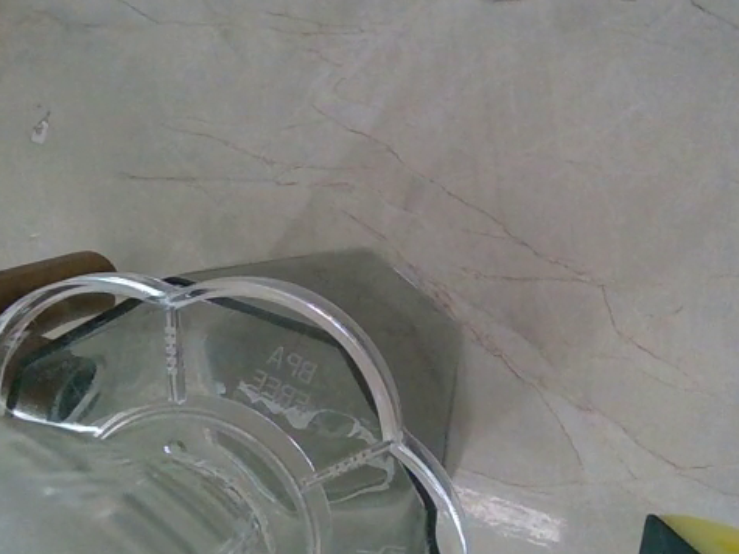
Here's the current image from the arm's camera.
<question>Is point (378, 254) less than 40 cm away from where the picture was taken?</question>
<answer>yep</answer>
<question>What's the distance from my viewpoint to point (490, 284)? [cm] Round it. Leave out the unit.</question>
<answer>19</answer>
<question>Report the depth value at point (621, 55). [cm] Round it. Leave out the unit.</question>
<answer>18</answer>
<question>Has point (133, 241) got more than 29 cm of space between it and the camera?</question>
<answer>nope</answer>
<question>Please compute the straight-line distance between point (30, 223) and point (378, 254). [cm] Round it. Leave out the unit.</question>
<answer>12</answer>
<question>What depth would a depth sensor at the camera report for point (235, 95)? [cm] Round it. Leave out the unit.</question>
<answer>20</answer>
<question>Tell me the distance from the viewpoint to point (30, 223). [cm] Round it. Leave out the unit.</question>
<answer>22</answer>
